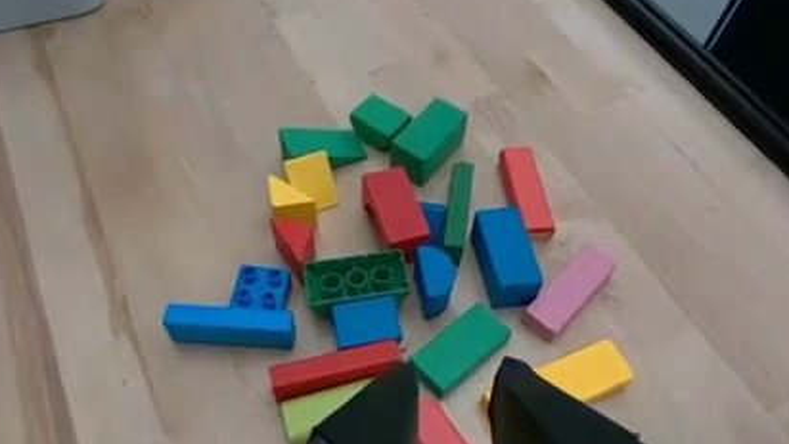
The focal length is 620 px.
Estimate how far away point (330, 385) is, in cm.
35.7
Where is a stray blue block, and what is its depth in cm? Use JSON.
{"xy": [502, 244], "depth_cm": 40.1}
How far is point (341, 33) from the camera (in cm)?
55.0
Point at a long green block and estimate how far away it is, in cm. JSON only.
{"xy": [303, 140], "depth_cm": 45.7}
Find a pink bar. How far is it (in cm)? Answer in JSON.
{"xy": [565, 293], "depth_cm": 40.2}
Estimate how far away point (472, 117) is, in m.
0.503
